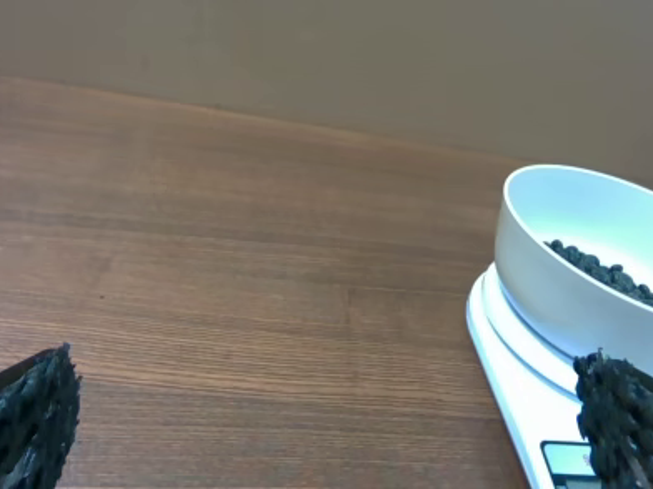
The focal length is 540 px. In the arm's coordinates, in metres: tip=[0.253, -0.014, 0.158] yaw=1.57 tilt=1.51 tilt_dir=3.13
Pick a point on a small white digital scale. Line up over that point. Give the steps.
Small white digital scale: at (530, 373)
Going straight down, the gripper lands: below the picture
Gap right in the picture ≈ 0.144 m
Gap up in the picture ≈ 0.156 m
Picture right, in the arm's axes = (cos(yaw), sin(yaw)) = (cos(1.57), sin(1.57)) = (0.001, 1.000)
Picture up, in the arm's axes = (-sin(yaw), cos(yaw)) = (-1.000, 0.001)
Move = gap right * picture right + gap up * picture up = 0.144 * (0.001, 1.000) + 0.156 * (-1.000, 0.001) = (-0.156, 0.144) m
Target = tip + move = (0.253, -0.014) + (-0.156, 0.144) = (0.097, 0.130) m
Length of the move = sqrt((-0.156)^2 + 0.144^2) = 0.212 m
Already lined up (within 0.02 m)? 0.212 >= 0.02, so no
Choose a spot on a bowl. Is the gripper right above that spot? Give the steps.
Bowl: at (570, 205)
Going straight down, the gripper lands: below the picture
Gap right in the picture ≈ 0.193 m
Gap up in the picture ≈ 0.277 m
Picture right, in the arm's axes = (cos(yaw), sin(yaw)) = (cos(1.57), sin(1.57)) = (0.001, 1.000)
Picture up, in the arm's axes = (-sin(yaw), cos(yaw)) = (-1.000, 0.001)
Move = gap right * picture right + gap up * picture up = 0.193 * (0.001, 1.000) + 0.277 * (-1.000, 0.001) = (-0.277, 0.193) m
Target = tip + move = (0.253, -0.014) + (-0.277, 0.193) = (-0.024, 0.179) m
Length of the move = sqrt((-0.277)^2 + 0.193^2) = 0.338 m
Lined up (within 0.02 m)? 0.338 >= 0.02, so no
